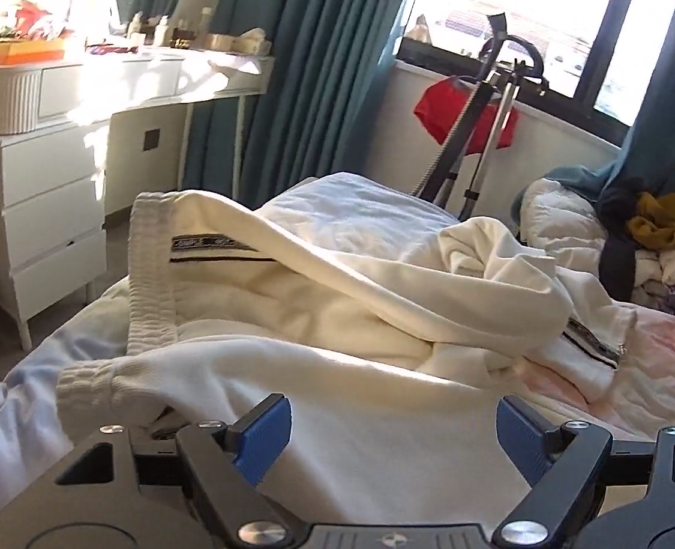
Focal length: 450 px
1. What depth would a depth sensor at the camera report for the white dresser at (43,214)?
0.981 m.
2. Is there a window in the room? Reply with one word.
Yes
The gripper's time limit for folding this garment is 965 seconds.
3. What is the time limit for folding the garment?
965 seconds
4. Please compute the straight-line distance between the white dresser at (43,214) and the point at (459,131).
1.065 m.
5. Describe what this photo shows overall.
A robot gripper is held over a bed where a cream-coloured garment with dark striped trim lies crumpled. Behind it are a white vanity table with drawers, teal curtains and a window with a dark frame. More clothes and bedding are piled on the right.
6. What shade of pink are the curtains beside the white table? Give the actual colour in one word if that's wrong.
Teal
